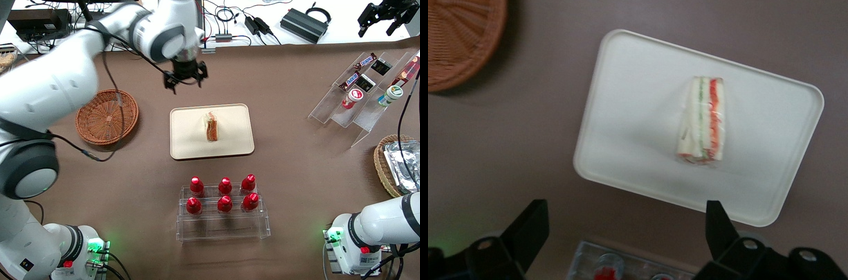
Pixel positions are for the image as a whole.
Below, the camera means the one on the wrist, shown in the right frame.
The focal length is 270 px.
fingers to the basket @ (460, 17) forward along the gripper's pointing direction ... 0.30m
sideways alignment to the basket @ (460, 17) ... 0.29m left
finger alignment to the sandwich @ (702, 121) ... 0.10m right; 0.00m up
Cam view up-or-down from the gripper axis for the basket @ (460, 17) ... up
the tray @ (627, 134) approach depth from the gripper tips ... 0.30m
